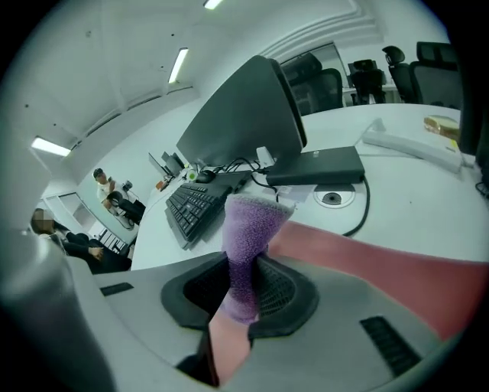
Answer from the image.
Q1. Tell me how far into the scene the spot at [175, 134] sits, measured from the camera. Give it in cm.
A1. Roughly 321.6 cm.

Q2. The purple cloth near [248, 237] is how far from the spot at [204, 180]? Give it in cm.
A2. Approximately 36.2 cm.

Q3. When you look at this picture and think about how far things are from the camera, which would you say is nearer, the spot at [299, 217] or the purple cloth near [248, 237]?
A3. The purple cloth near [248, 237], I think.

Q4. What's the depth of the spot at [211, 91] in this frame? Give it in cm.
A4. Close to 305.4 cm.

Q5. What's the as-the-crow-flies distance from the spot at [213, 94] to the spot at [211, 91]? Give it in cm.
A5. Around 434.7 cm, point to point.

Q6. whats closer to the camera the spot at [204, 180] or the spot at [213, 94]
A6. The spot at [213, 94].

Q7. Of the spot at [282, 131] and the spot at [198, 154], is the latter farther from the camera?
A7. yes

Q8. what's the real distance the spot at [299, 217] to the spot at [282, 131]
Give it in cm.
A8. About 19.8 cm apart.

